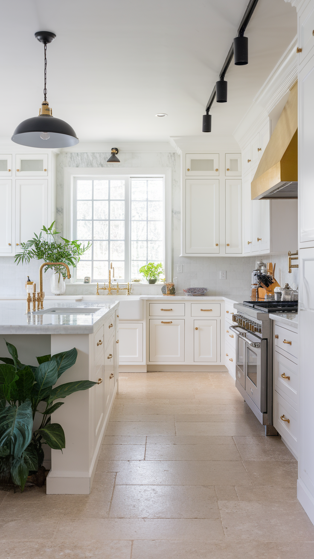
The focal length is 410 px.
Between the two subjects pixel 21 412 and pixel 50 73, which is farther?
pixel 50 73

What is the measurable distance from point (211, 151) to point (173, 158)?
0.56 meters

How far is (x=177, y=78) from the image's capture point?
3.48 metres

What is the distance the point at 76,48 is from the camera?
299 centimetres

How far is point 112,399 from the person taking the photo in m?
3.58

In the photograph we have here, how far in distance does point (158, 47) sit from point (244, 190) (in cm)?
224

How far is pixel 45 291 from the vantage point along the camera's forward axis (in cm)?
544

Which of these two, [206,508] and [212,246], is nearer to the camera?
[206,508]

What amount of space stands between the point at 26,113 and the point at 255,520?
13.7 feet

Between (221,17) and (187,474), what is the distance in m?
2.84

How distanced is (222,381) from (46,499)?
2.69 metres

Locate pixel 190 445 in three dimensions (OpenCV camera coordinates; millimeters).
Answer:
(230, 1128, 2783)

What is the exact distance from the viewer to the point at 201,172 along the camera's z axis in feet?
16.6

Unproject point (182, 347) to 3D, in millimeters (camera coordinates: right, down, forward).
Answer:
(301, 802, 4875)

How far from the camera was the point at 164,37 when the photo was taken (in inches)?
113

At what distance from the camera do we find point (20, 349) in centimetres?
239

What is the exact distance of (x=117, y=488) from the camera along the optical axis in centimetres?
224

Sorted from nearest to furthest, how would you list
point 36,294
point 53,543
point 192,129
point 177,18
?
point 53,543 < point 177,18 < point 36,294 < point 192,129

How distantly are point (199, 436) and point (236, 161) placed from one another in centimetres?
339

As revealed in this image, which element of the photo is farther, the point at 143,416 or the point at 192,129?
the point at 192,129

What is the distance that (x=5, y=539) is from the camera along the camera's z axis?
179cm

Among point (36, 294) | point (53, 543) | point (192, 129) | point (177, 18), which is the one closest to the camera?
point (53, 543)

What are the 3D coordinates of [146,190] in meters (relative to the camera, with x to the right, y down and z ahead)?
(-0.14, -1.20, 5.55)
